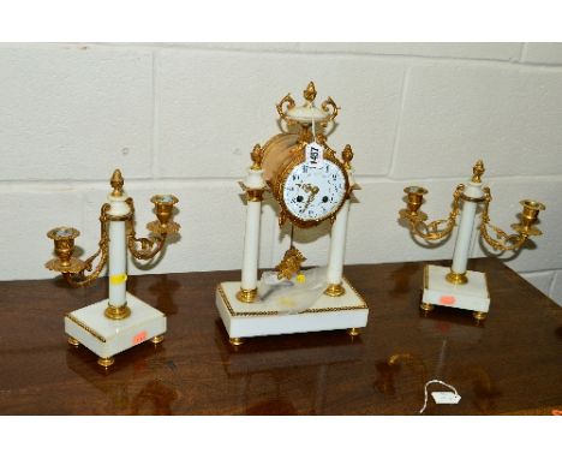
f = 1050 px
Say the depth of the white marble column at pixel [252, 230].
Close to 4.7 ft.
Checking: how far is the white marble clock base at pixel [292, 322] from my camera right now?
Depth: 4.7 ft.
Camera-to-mantel clock range?
It's 4.6 ft away.
How far from the gilt bezel at pixel [284, 180] is the mantel clock at pixel [303, 209]?
Estimated: 0.2 ft.
What's the distance to the white enamel clock dial from the camera position?
4.6 ft or so.
Calculate the distance from the candelabra at pixel [111, 251] to the white marble clock base at pixel [292, 322].
They're about 0.9 ft apart.
How much distance separates the camera from the gilt bezel?
4.6 ft.
